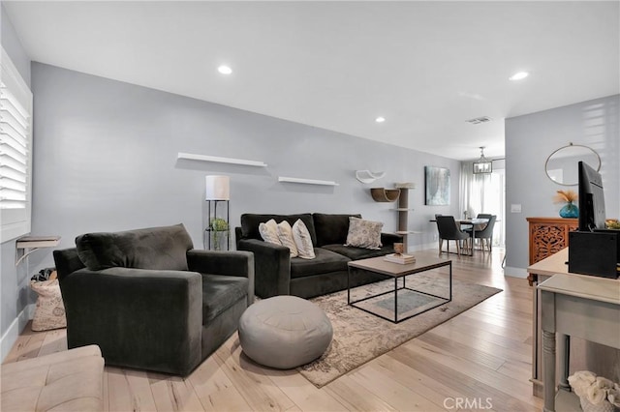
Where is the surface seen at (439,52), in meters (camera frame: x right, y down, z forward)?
(1.13, -1.34, 2.49)

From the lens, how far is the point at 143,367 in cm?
175

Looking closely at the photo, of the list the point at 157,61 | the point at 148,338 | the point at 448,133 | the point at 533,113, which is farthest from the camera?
the point at 448,133

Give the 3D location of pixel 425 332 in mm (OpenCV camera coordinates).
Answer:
(962, 1051, 2369)

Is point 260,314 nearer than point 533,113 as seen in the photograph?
Yes

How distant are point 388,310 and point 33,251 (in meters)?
3.39

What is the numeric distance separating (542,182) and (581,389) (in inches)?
156

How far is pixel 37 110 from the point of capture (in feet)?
8.72

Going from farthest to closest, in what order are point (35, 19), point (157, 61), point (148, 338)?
point (157, 61), point (35, 19), point (148, 338)

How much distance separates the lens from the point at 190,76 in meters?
2.99

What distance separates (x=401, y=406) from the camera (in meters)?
1.50

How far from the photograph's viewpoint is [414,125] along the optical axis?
474cm

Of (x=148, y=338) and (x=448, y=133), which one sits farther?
(x=448, y=133)

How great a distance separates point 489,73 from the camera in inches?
114

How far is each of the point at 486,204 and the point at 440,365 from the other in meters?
7.14

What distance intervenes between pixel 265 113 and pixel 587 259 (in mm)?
3772

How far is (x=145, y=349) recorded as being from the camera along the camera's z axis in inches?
68.3

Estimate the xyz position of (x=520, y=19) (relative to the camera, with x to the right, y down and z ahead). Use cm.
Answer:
(153, -136, 208)

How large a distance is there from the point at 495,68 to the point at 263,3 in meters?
2.29

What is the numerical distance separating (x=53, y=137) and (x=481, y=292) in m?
4.89

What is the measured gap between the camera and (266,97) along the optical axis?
353 cm

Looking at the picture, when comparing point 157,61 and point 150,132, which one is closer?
point 157,61

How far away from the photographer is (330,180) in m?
5.01
